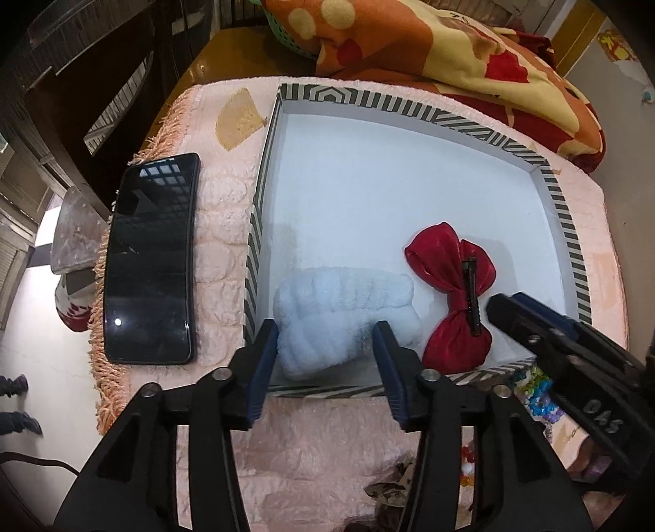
Q1. What's the 3D distance point [342, 312] to point [265, 420], in metres?
A1. 0.084 m

Q2. how far between point [386, 309] and point [116, 335]
Report lengths in metres.
A2. 0.175 m

Q3. Please report the distance between the lens and point [386, 309]. Report lengths in metres.
A3. 0.127 m

Q4. Point [423, 234] — depth, in metres?
A4. 0.168 m

Q5. depth of point [281, 94]
Report lengths in metres.
A5. 0.172 m

